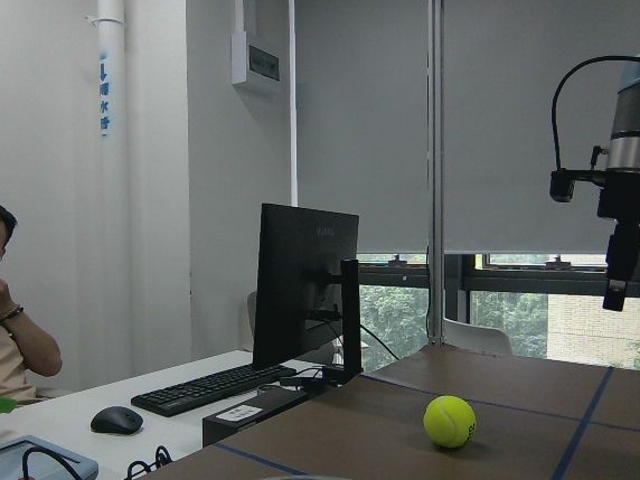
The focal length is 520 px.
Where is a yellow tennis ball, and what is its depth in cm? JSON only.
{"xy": [449, 420], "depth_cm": 68.0}
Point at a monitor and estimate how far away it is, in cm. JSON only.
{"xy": [307, 278], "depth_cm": 111.8}
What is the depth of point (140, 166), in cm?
244.7
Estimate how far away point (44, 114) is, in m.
2.437
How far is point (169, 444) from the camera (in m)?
0.961
